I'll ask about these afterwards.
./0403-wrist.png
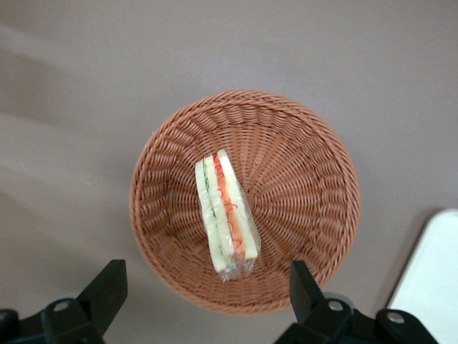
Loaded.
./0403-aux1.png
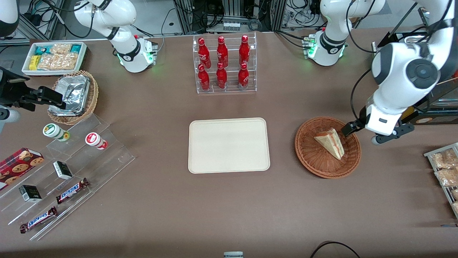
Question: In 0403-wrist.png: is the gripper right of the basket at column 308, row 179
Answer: No.

